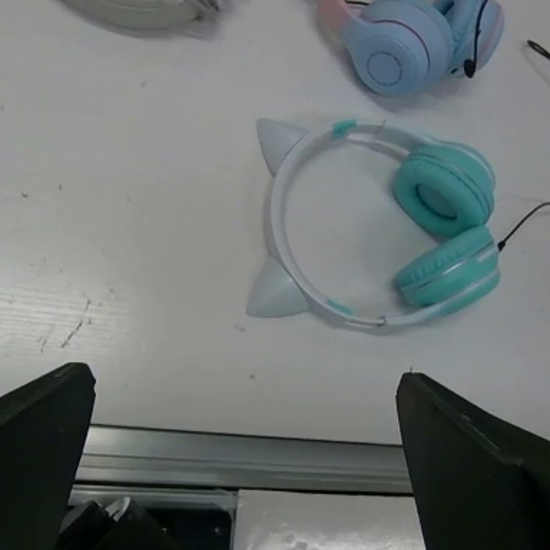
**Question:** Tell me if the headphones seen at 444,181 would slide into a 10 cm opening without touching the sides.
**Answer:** no

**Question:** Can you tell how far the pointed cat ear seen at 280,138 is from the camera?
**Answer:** about 48.7 cm

